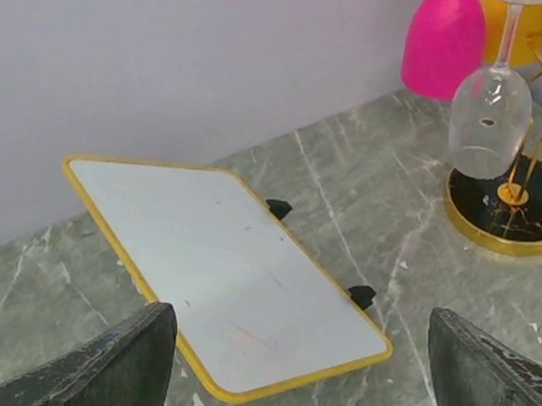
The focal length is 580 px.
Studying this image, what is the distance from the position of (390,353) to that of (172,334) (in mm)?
395

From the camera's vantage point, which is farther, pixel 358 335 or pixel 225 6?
pixel 225 6

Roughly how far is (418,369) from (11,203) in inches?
18.02

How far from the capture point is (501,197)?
66.0cm

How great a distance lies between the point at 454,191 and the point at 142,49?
37.6cm

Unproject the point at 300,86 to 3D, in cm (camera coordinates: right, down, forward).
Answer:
(3.8, -14.5, 74.0)

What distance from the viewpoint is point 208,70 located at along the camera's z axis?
25.83 inches

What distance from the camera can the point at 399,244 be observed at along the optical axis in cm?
64.1

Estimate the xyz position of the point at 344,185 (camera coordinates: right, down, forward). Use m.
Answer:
(0.091, -0.021, 0.706)

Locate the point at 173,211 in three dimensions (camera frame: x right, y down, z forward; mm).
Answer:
(-91, 9, 553)

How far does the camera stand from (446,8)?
543 mm

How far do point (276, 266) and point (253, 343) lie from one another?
0.125 metres

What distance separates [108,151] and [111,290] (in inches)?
6.11

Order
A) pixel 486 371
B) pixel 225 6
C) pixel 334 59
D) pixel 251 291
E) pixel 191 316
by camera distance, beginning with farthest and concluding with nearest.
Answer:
1. pixel 334 59
2. pixel 225 6
3. pixel 251 291
4. pixel 191 316
5. pixel 486 371

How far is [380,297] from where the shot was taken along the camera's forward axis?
1.943 feet

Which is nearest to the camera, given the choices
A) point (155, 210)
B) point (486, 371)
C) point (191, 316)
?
point (486, 371)

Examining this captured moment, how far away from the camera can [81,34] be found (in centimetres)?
56.0

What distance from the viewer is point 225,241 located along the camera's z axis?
21.69 inches

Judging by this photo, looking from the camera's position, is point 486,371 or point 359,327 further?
point 359,327

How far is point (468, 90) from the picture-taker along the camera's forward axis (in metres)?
0.499

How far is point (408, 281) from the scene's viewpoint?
0.606 meters

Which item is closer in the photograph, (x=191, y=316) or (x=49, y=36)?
(x=191, y=316)

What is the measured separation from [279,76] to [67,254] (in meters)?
0.322
